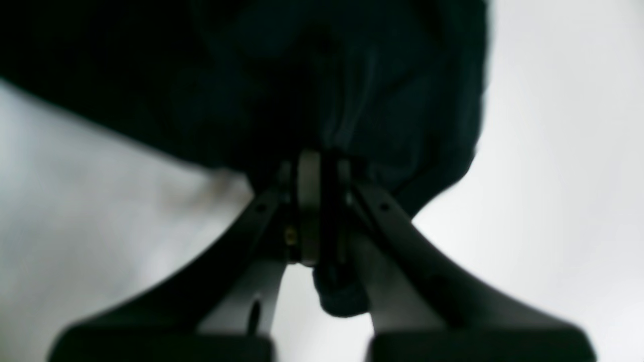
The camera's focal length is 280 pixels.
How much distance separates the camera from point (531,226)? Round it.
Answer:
Somewhere near 23 cm.
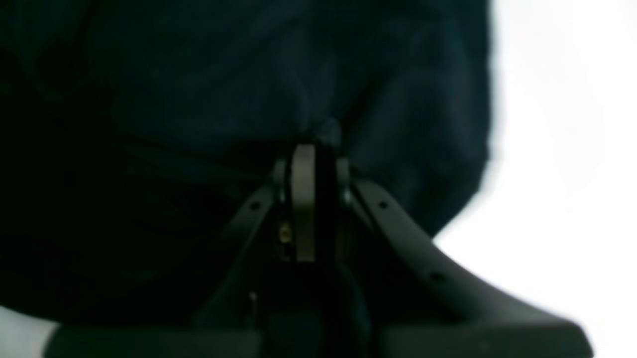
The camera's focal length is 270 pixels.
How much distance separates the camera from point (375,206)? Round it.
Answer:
Somewhere near 8 cm.
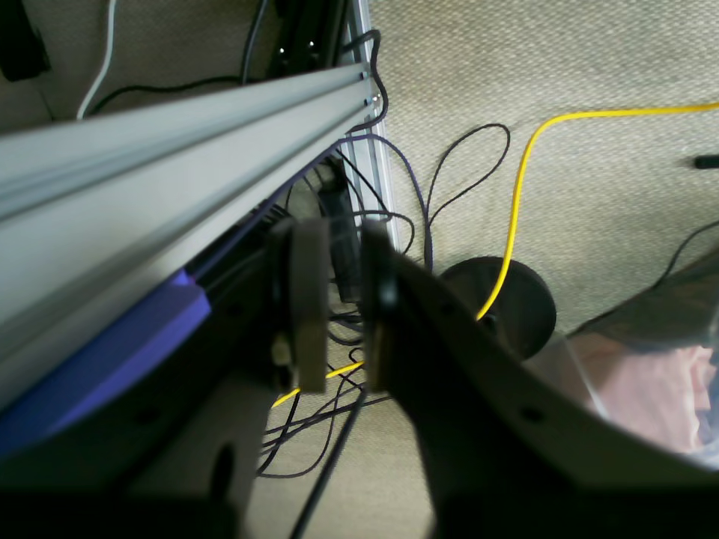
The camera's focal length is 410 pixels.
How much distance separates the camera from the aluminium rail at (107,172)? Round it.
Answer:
Somewhere near 15 cm.
